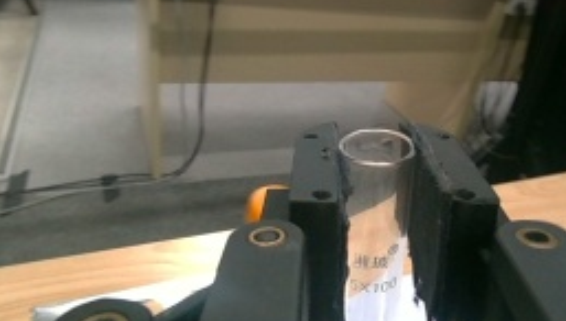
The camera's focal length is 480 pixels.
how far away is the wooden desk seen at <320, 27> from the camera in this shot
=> 5 feet
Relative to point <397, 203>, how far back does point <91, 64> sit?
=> 8 feet
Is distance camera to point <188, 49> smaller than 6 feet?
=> Yes
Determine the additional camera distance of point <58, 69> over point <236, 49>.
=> 3 feet
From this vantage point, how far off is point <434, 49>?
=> 5 feet
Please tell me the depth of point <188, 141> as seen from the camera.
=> 5 feet
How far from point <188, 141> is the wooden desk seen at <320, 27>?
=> 2 feet
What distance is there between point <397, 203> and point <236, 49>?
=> 5 feet
